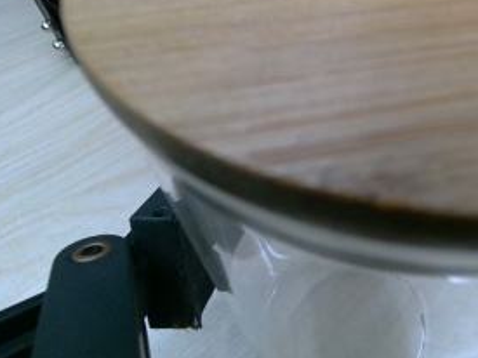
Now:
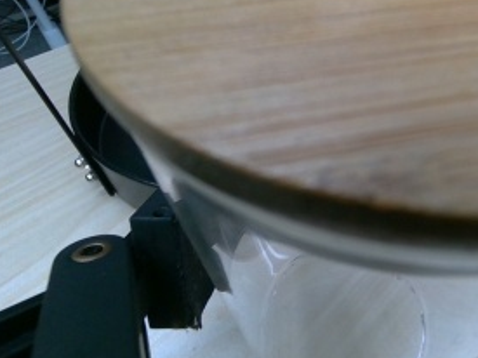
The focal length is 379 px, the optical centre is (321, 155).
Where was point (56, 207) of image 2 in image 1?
[26, 73]
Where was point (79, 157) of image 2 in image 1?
[47, 37]
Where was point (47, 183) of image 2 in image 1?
[17, 57]
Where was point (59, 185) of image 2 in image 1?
[29, 58]
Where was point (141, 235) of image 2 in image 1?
on the gripper
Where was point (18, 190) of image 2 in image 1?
out of view
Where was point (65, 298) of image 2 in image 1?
on the gripper
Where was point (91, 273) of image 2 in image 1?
on the gripper
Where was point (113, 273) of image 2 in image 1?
on the gripper
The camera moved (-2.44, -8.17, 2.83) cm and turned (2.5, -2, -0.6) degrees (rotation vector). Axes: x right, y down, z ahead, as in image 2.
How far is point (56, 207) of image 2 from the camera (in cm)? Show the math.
Same point in image 1: (26, 73)
Lens distortion: small
Corrected for the turn = (26, 73) rotated by (-2.5, 2, 0.6) degrees = (50, 89)
Parallax in y = 89 - 207 = -118 px
Pixels from centre = 89 - 155 = -66 px
Depth = (focal length × move down - pixels from centre × move ahead) / parallax = (379 × (-8.17) - (-66) × 2.83) / (-118) = (-3096.43 - (-186.78)) / (-118) = -2909.65 / (-118) = 24.7 cm
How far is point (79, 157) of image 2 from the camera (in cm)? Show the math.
Same point in image 1: (47, 37)
Lens distortion: small
Corrected for the turn = (47, 37) rotated by (-2.5, 2, 0.6) degrees = (71, 55)
Parallax in y = 55 - 157 = -102 px
Pixels from centre = 55 - 155 = -100 px
Depth = (focal length × move down - pixels from centre × move ahead) / parallax = (379 × (-8.17) - (-100) × 2.83) / (-102) = (-3096.43 - (-283)) / (-102) = -2813.43 / (-102) = 27.6 cm
